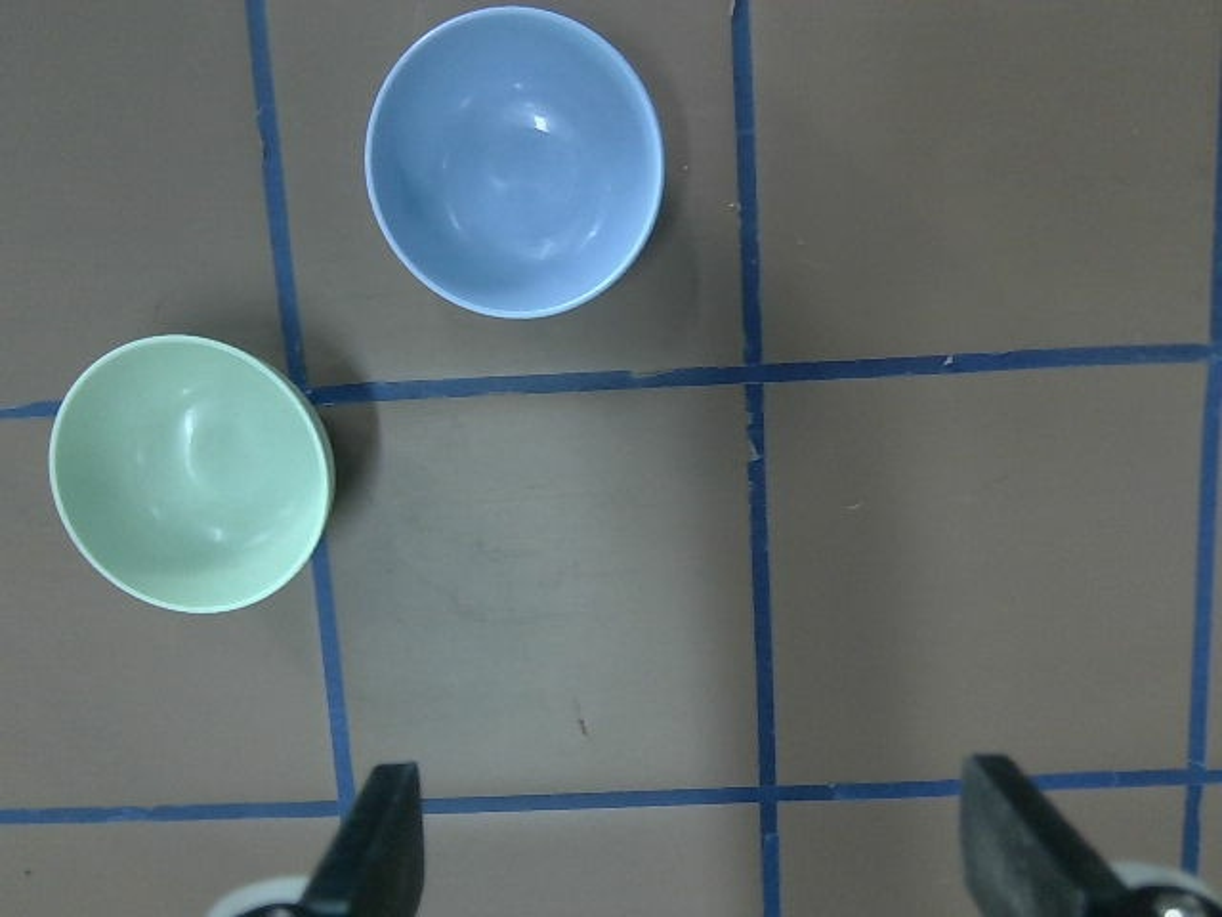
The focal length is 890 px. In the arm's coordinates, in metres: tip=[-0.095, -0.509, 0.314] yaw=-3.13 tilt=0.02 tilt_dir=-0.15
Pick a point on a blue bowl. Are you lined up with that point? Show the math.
Blue bowl: at (516, 134)
Where the gripper would land: (652, 503)
Gap right in the image ≈ -0.065 m
Gap up in the image ≈ 0.190 m
Image right, in the arm's axes = (cos(yaw), sin(yaw)) = (cos(-3.13), sin(-3.13)) = (-1.000, -0.012)
Image up, in the arm's axes = (-sin(yaw), cos(yaw)) = (0.012, -1.000)
Move = gap right × image right + gap up × image up = -0.065 × (-1.000, -0.012) + 0.190 × (0.012, -1.000) = (0.067, -0.189) m
Goal = tip + move = (-0.095, -0.509) + (0.067, -0.189) = (-0.028, -0.698) m
Length of the move = √(0.067² + (-0.189)²) = 0.201 m
Lined up (within 0.02 m)? 0.201 ≥ 0.02, so no
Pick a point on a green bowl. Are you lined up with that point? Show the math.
Green bowl: at (193, 472)
Where the gripper would land: (652, 503)
Gap right in the image ≈ -0.243 m
Gap up in the image ≈ 0.024 m
Image right, in the arm's axes = (cos(yaw), sin(yaw)) = (cos(-3.13), sin(-3.13)) = (-1.000, -0.012)
Image up, in the arm's axes = (-sin(yaw), cos(yaw)) = (0.012, -1.000)
Move = gap right × image right + gap up × image up = -0.243 × (-1.000, -0.012) + 0.024 × (0.012, -1.000) = (0.243, -0.021) m
Goal = tip + move = (-0.095, -0.509) + (0.243, -0.021) = (0.148, -0.530) m
Length of the move = √(0.243² + (-0.021)²) = 0.244 m
Lined up (within 0.02 m)? 0.244 ≥ 0.02, so no
